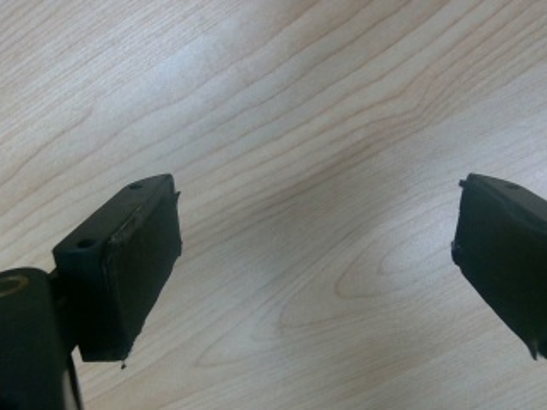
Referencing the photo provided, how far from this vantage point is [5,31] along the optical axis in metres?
0.180

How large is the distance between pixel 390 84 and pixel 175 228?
109mm

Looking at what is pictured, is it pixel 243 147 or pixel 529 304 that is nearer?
pixel 529 304

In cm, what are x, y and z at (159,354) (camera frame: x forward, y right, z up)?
(18.3, -5.5, -7.3)

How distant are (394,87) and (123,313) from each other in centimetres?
13.5

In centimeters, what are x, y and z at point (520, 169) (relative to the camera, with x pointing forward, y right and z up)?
(15.1, 10.5, 1.5)

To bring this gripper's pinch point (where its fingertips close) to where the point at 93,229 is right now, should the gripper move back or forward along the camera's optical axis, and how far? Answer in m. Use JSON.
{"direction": "back", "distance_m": 0.028}

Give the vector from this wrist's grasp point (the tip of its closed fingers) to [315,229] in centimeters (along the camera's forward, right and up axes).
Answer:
(5.9, 0.9, -1.6)

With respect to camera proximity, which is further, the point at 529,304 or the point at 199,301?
the point at 199,301

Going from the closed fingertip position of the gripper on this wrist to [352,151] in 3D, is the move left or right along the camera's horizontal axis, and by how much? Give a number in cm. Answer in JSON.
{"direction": "right", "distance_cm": 2.5}

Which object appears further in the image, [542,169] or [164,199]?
[542,169]

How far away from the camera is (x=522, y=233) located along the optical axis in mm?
76

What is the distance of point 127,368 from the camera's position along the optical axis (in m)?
0.186

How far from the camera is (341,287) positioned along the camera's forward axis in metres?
0.167

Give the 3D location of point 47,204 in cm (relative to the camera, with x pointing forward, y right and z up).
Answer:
(18.5, -11.0, 0.0)

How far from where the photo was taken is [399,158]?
0.519 ft

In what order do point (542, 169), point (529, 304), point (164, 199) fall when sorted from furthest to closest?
point (542, 169) → point (164, 199) → point (529, 304)

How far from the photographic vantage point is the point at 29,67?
180 mm

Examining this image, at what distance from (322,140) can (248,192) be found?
0.132ft

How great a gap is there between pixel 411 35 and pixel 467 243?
10.0cm

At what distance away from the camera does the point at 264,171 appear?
168 millimetres

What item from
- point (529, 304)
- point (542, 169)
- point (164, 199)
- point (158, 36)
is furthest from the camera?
point (158, 36)

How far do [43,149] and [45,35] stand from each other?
53 millimetres

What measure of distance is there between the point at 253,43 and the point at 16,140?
12.4cm

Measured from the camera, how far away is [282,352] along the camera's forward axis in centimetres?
17.3

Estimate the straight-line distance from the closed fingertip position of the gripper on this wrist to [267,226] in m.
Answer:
0.065

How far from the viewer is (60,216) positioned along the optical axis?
184mm
